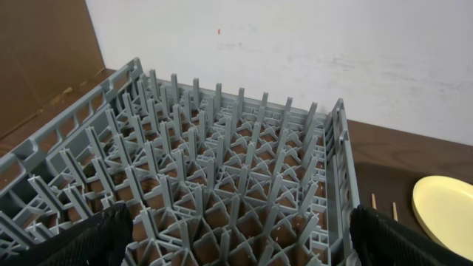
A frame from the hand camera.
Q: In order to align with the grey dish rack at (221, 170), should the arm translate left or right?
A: Left.
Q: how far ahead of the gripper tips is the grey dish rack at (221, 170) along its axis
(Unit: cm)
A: Roughly 30.2 centimeters.
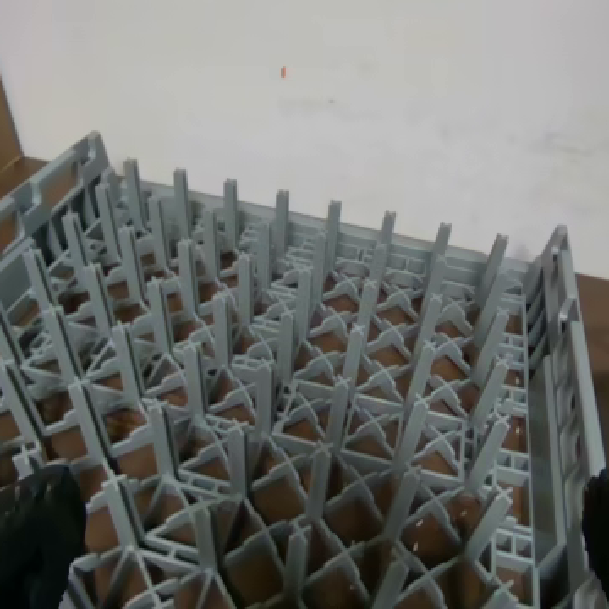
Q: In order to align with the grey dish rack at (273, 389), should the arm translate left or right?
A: Left.
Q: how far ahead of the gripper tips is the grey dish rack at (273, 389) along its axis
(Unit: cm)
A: Roughly 27.9 centimeters.
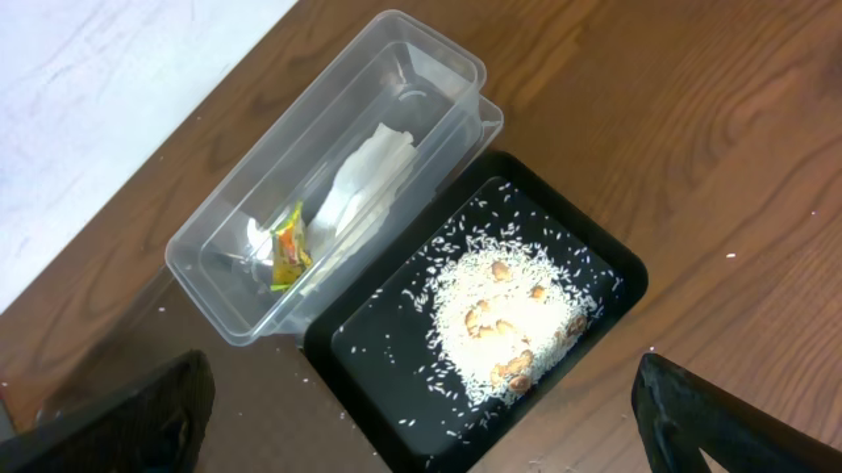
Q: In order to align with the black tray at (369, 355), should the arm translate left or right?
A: Left.
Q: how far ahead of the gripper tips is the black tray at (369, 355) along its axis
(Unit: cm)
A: Roughly 26.1 centimeters.
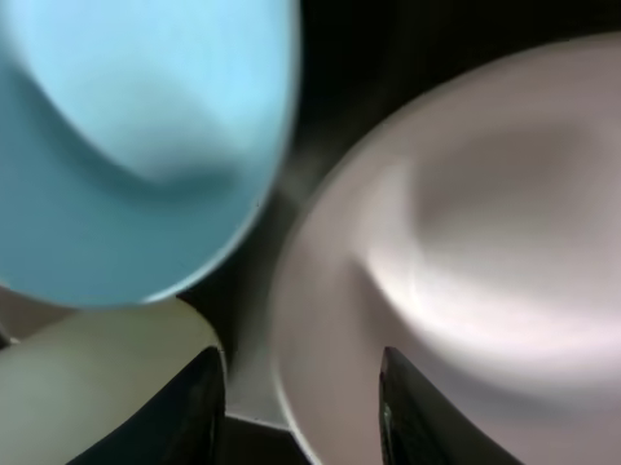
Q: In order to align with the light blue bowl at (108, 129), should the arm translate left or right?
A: Left.
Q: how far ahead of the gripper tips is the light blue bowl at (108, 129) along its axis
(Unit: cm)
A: Roughly 6.6 centimeters.
